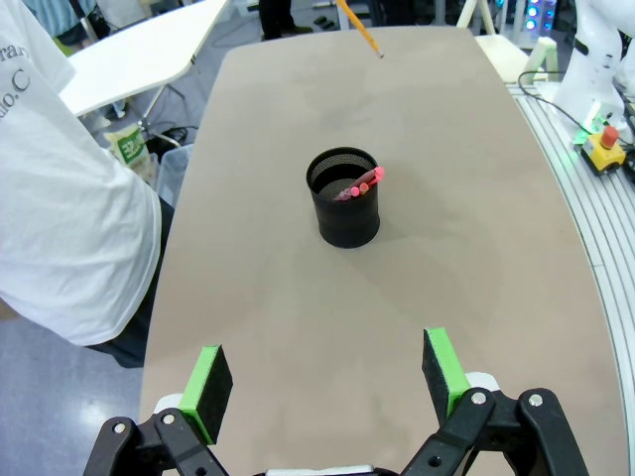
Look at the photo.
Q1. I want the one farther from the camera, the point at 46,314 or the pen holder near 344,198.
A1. The point at 46,314

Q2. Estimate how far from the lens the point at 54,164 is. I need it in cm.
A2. 41.8 cm

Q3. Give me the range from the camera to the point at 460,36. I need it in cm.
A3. 69.8 cm

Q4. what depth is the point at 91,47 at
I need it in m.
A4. 1.151 m

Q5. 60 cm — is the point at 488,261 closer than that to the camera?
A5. Yes

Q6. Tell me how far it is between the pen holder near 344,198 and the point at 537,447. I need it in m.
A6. 0.331 m

